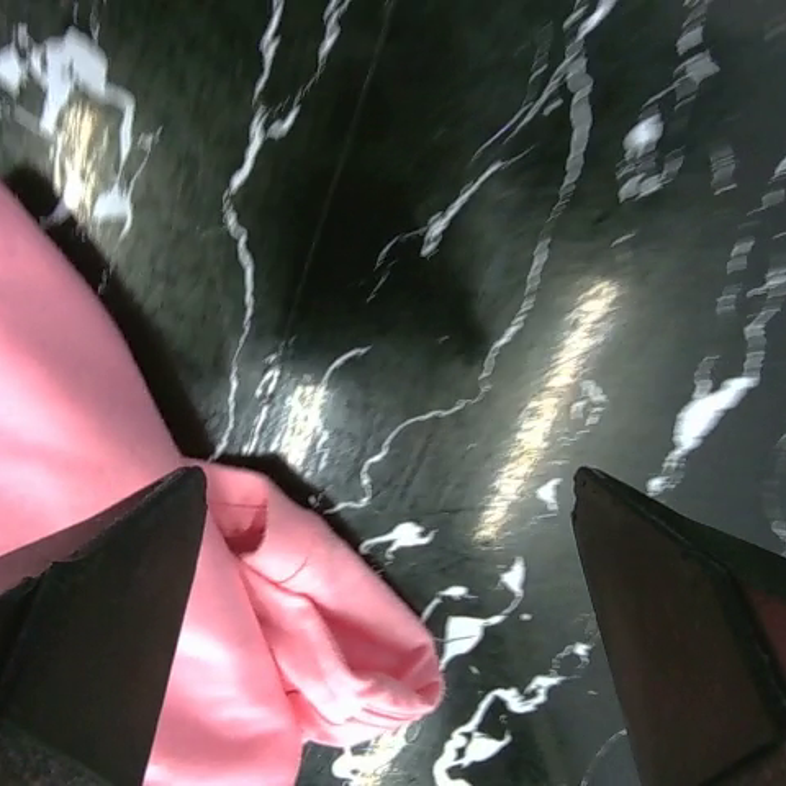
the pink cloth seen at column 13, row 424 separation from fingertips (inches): 3
